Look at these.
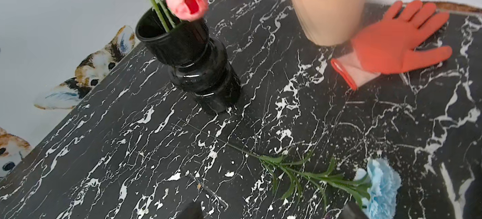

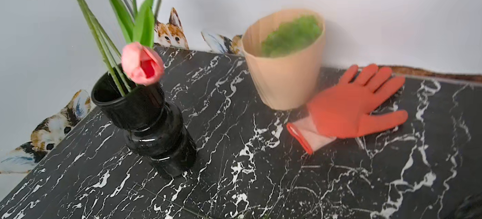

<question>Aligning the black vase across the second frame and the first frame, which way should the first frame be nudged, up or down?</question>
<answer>Down.</answer>
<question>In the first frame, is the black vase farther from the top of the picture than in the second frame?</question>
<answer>No.</answer>
